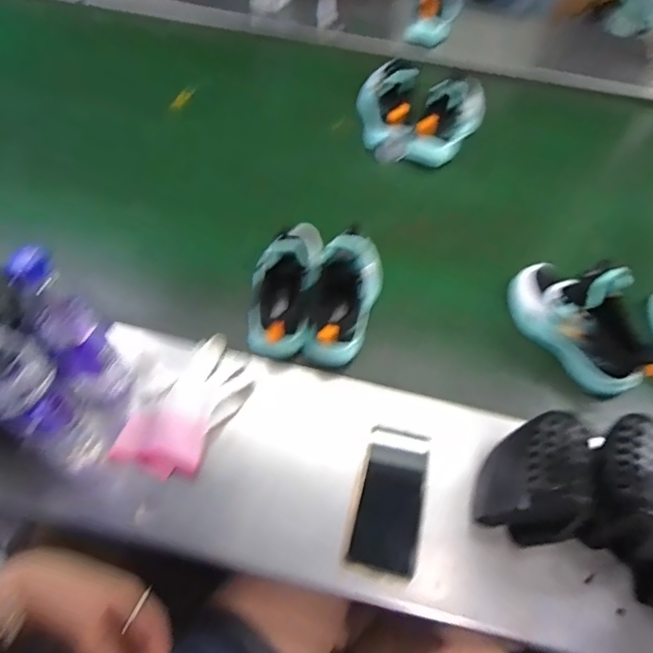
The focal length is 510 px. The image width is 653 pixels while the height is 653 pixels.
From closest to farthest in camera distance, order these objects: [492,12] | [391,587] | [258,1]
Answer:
1. [391,587]
2. [258,1]
3. [492,12]

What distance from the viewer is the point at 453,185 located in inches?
36.84

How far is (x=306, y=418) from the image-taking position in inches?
24.33

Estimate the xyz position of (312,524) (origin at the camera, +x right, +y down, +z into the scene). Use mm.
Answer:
(-15, 214, 553)

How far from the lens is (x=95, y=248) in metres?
0.732

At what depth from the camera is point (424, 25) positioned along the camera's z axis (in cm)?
107.0

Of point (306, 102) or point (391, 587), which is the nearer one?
point (391, 587)

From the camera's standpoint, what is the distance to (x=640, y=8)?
1776mm

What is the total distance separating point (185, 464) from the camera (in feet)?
1.910

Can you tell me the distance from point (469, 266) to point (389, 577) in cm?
49.3

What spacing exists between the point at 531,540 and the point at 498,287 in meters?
0.390

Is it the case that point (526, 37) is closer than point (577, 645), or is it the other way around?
point (577, 645)

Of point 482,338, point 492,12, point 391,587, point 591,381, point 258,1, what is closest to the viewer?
point 391,587

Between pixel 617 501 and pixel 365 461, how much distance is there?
249 millimetres

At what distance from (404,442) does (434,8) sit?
923 millimetres

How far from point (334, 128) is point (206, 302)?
402 mm

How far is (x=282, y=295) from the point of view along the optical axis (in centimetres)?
69.6

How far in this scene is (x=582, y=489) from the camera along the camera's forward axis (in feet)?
1.603

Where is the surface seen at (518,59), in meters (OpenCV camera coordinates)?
(0.536, -0.742, 1.422)

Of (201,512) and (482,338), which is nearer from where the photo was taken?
(201,512)

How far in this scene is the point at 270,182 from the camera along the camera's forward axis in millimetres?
915

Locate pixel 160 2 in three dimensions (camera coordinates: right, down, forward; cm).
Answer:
(-38.2, -74.4, 117.5)

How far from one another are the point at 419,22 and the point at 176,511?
3.402 feet
